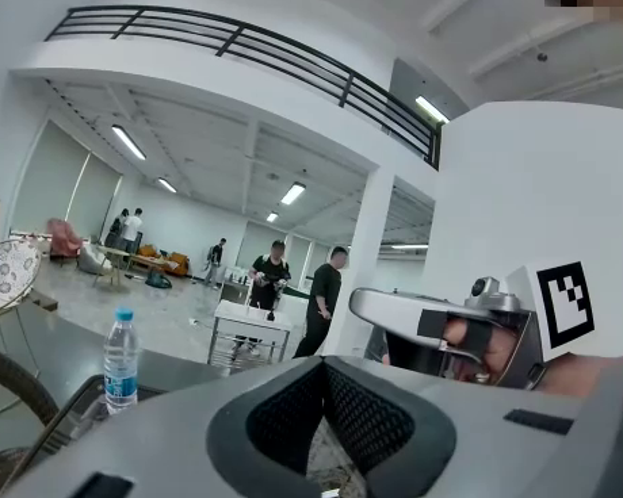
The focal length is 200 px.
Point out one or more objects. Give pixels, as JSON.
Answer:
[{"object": "bottle", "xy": [119, 359]}]

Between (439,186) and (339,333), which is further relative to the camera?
(439,186)

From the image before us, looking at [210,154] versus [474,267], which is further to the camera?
[210,154]

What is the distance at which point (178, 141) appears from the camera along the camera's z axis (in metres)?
2.910

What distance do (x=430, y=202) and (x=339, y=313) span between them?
1.798 m

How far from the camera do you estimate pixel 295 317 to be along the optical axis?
14.935 feet

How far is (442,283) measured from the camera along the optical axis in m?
1.950

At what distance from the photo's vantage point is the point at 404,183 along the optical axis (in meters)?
2.149

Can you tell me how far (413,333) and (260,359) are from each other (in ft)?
8.537

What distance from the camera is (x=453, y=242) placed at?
195.6cm

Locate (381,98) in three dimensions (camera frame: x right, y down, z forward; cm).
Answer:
(91.1, -204.1, 232.2)

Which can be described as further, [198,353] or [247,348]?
[247,348]

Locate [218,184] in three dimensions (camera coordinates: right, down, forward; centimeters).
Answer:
(-219.7, -153.4, 455.7)

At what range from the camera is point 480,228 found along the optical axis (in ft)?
5.575

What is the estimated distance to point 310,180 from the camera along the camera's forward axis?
3207mm

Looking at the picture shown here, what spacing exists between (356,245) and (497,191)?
1.572 m

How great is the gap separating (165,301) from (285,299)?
8.385ft

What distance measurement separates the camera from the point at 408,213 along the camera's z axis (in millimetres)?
3398
